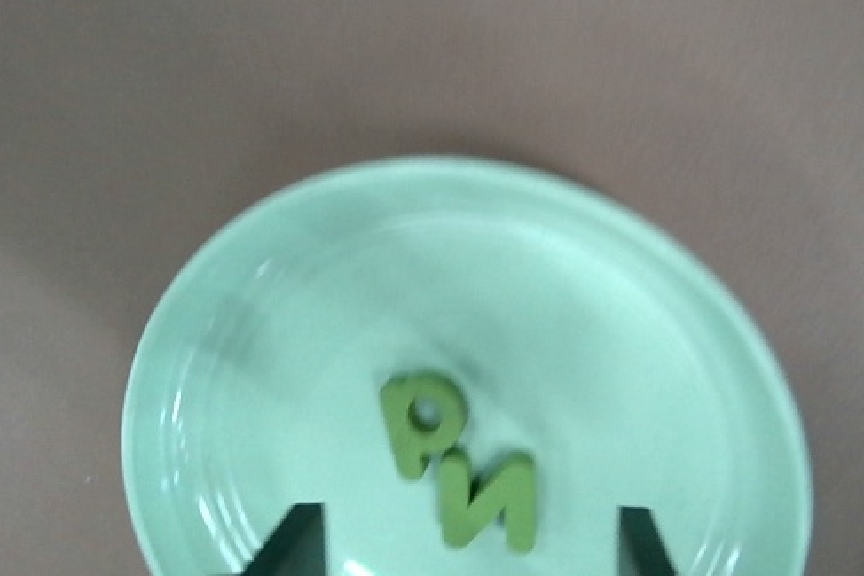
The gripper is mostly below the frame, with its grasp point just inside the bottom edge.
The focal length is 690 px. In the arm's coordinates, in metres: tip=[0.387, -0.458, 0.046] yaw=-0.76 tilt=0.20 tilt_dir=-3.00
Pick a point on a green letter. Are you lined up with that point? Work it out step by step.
Green letter: pixel (469, 505)
Spot straight below the gripper: (493, 483)
Gap right in the picture ≈ -0.008 m
Gap up in the picture ≈ -0.008 m
Picture right, in the arm's axes = (cos(yaw), sin(yaw)) = (cos(-0.76), sin(-0.76)) = (0.725, -0.689)
Picture up, in the arm's axes = (-sin(yaw), cos(yaw)) = (0.689, 0.725)
Move = gap right × picture right + gap up × picture up = -0.008 × (0.725, -0.689) + (-0.008) × (0.689, 0.725) = (-0.011, 0.000) m
New position = tip + move = (0.387, -0.458) + (-0.011, 0.000) = (0.376, -0.458) m
Length of the move = √((-0.011)² + 0.000²) = 0.011 m
Lined up (within 0.02 m)? 0.011 < 0.02, so yes
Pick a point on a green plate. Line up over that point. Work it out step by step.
Green plate: pixel (600, 358)
Spot straight below the gripper: (493, 483)
Gap right in the picture ≈ 0.030 m
Gap up in the picture ≈ 0.037 m
Picture right, in the arm's axes = (cos(yaw), sin(yaw)) = (cos(-0.76), sin(-0.76)) = (0.725, -0.689)
Picture up, in the arm's axes = (-sin(yaw), cos(yaw)) = (0.689, 0.725)
Move = gap right × picture right + gap up × picture up = 0.030 × (0.725, -0.689) + 0.037 × (0.689, 0.725) = (0.047, 0.006) m
New position = tip + move = (0.387, -0.458) + (0.047, 0.006) = (0.434, -0.452) m
Length of the move = √(0.047² + 0.006²) = 0.047 m
Lined up already (within 0.02 m)? 0.047 ≥ 0.02, so no
